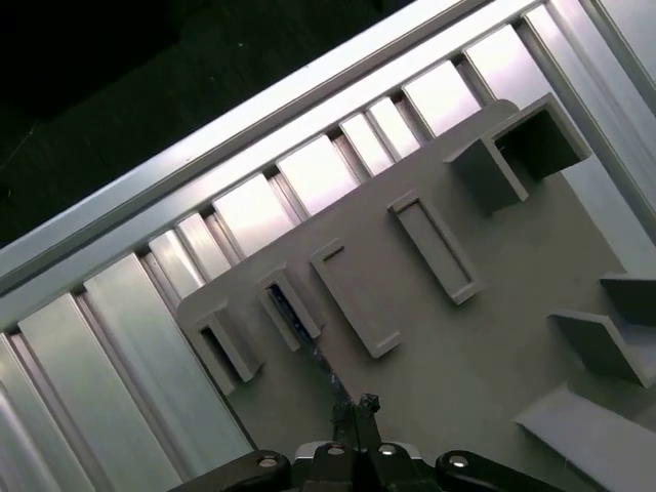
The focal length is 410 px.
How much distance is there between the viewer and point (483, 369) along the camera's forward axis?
205 mm

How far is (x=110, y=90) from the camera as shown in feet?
3.454

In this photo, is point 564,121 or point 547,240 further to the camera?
point 547,240

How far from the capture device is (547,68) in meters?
0.221

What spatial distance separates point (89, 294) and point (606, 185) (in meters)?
0.279

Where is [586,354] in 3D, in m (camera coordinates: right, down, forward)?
(0.127, 0.050, 0.196)

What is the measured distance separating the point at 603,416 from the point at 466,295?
75 mm

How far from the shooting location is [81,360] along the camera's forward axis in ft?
0.680

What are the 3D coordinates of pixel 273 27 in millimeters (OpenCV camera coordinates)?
(-141, -596, 1071)

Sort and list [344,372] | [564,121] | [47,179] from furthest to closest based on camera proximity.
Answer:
1. [47,179]
2. [344,372]
3. [564,121]

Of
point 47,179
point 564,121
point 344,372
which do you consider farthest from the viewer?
point 47,179

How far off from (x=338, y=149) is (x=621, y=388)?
19.2 centimetres

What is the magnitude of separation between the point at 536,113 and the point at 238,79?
1.017 meters

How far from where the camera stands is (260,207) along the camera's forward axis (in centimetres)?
21.3

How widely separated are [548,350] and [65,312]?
0.250 m

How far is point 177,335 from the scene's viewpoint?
0.684 feet

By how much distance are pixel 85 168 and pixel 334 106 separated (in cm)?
104.3

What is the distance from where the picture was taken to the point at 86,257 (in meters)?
0.211

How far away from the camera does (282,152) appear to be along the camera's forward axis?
0.215 m

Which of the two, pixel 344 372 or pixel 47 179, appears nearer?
pixel 344 372

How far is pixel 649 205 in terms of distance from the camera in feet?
0.709

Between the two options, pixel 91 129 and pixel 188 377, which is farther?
pixel 91 129

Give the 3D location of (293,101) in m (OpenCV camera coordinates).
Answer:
(-0.017, -0.080, 0.216)
